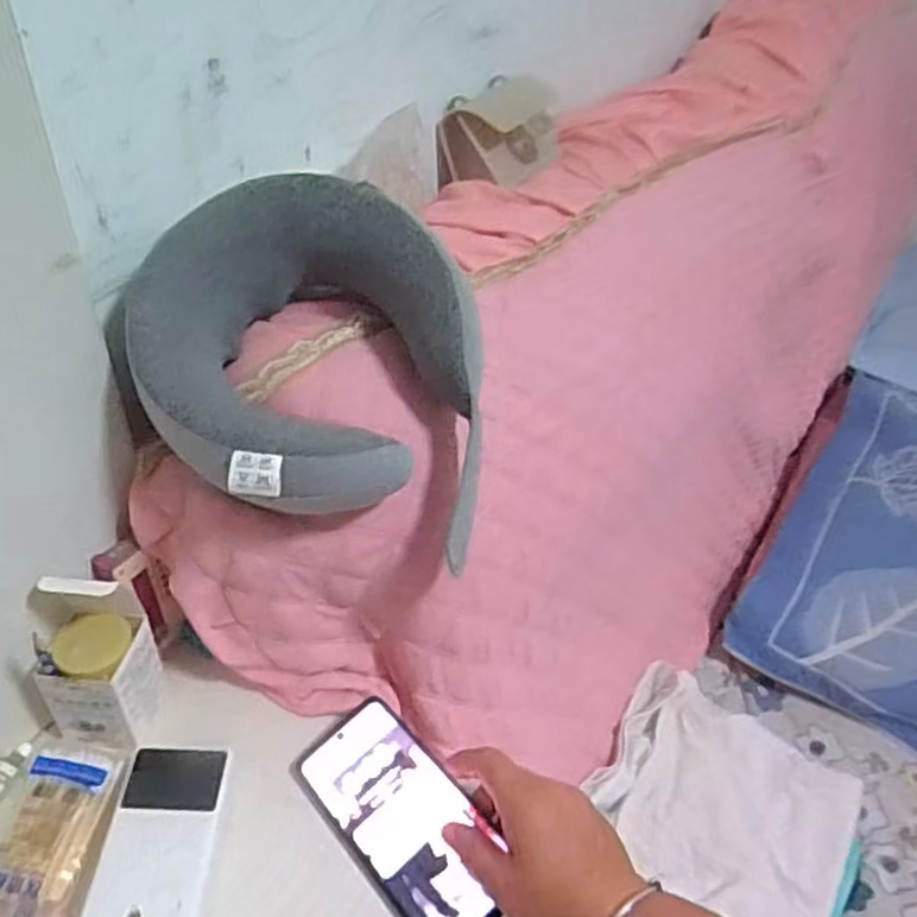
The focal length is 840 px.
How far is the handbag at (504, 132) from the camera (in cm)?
84.7
